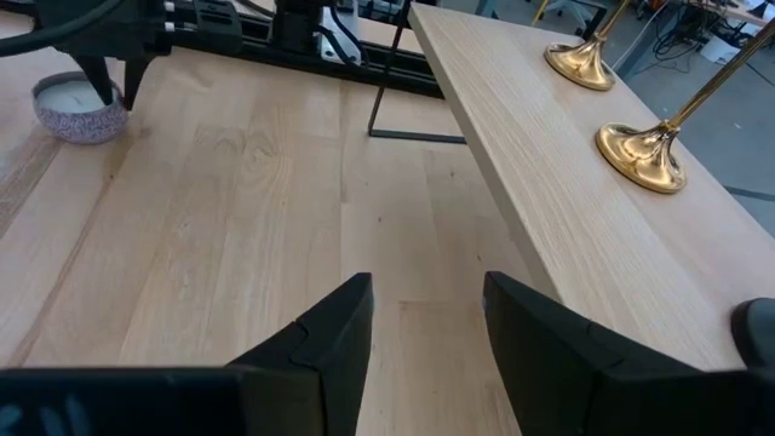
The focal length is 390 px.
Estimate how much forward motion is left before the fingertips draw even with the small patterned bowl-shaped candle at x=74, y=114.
0.221 m
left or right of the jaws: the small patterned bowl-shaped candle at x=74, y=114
Left
